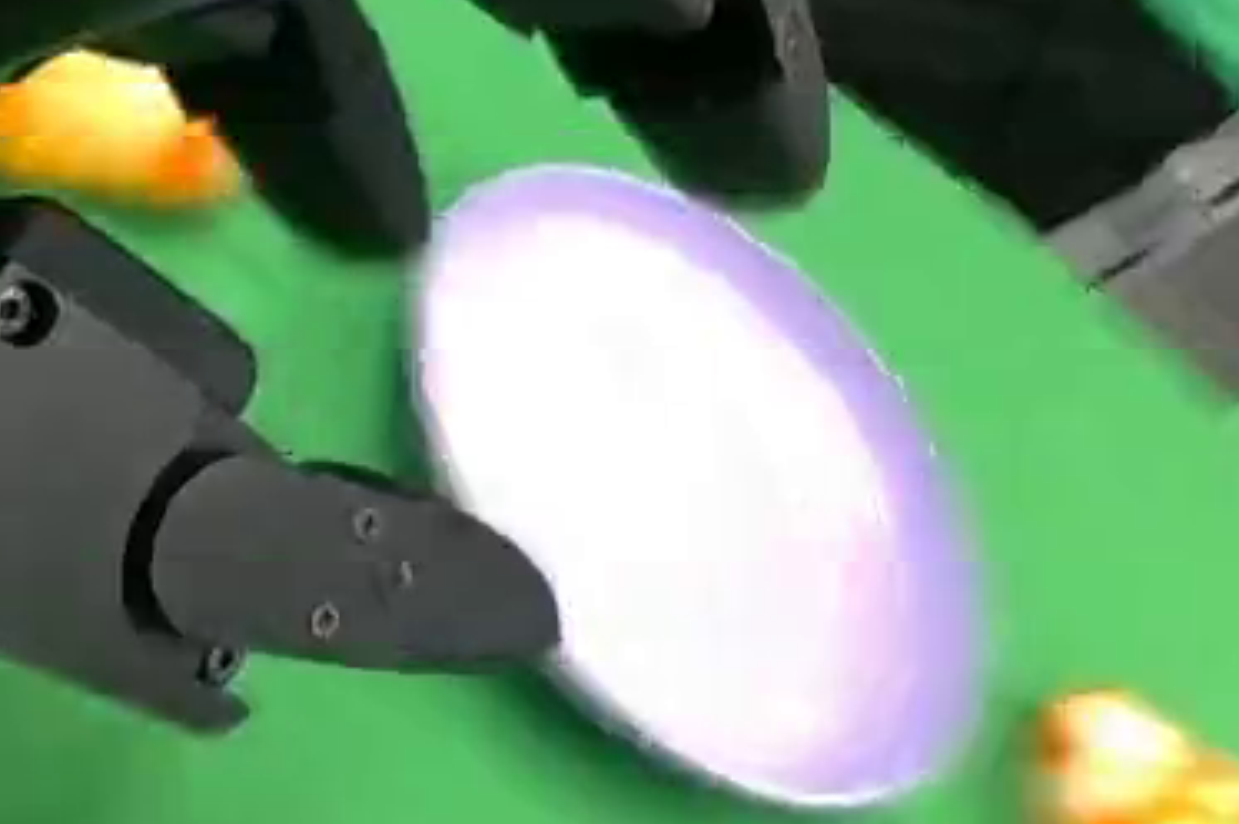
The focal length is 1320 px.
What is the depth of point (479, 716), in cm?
29.3
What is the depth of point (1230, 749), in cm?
47.4
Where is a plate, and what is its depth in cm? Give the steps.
Pixel: (649, 400)
Endpoints: (522, 170), (881, 799)
Apparent span = sqrt((881 - 522)^2 + (799 - 170)^2) = 724 px
Physical span ≈ 19.3 cm
Distance = focal length * physical span / apparent span = 1320 * 19.3 / 724 = 35.2 cm
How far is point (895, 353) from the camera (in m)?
0.497
